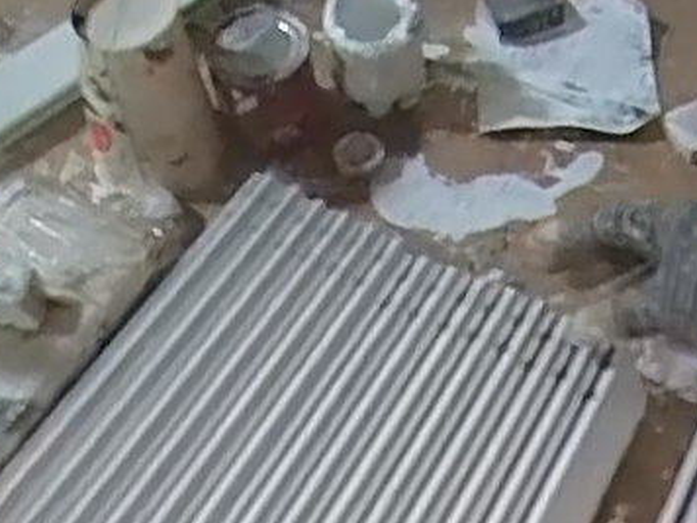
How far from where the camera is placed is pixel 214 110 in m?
0.702

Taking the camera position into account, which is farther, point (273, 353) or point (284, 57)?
point (284, 57)

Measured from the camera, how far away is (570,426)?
58.5 centimetres

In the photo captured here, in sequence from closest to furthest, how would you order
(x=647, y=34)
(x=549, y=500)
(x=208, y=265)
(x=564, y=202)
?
(x=549, y=500) < (x=208, y=265) < (x=564, y=202) < (x=647, y=34)

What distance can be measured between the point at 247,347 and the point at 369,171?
0.159 m

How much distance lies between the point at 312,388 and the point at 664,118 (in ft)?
1.001

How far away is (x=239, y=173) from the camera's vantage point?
72.7 centimetres

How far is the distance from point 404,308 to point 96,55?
22.6cm

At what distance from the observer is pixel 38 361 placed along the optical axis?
1.933ft

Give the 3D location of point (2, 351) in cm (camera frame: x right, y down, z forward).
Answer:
(-18.1, 4.7, 59.9)

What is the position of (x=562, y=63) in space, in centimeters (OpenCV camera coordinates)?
(14.9, -13.8, 77.5)

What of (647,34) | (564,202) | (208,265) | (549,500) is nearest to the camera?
(549,500)

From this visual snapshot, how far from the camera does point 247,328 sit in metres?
0.625

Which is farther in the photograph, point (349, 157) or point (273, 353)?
point (349, 157)

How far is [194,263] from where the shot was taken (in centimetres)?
63.9

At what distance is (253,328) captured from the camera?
62.5 cm

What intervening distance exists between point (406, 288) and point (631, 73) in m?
0.264

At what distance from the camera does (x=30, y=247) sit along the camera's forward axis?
25.08 inches

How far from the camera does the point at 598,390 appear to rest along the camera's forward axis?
22.92 inches

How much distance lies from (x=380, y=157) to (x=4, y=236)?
0.772 ft

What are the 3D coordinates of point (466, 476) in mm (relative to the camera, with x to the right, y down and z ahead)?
(62, 112, 590)

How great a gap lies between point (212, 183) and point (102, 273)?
12.8 centimetres

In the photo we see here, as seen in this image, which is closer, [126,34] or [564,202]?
[126,34]
